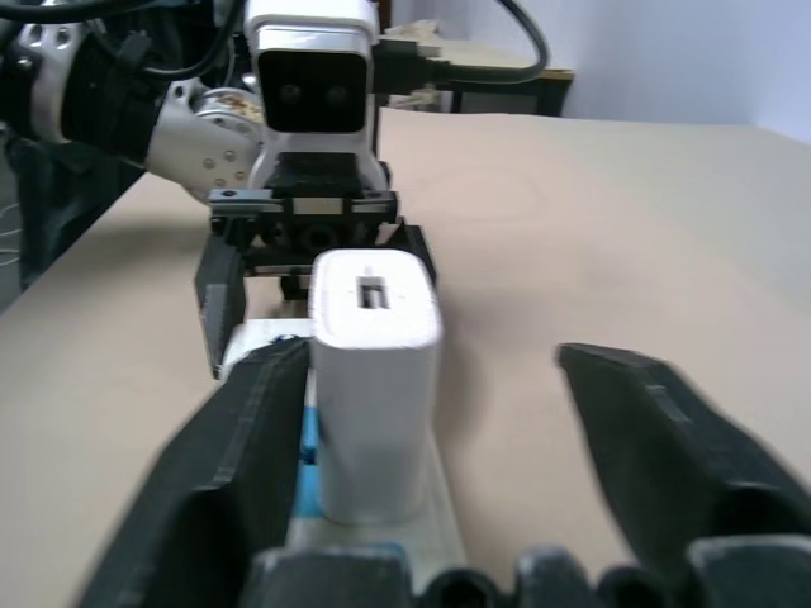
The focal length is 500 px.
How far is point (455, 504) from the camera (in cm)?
15.5
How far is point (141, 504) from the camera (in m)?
0.06
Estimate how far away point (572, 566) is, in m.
0.06
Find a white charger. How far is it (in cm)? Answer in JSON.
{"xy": [375, 317], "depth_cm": 9.7}
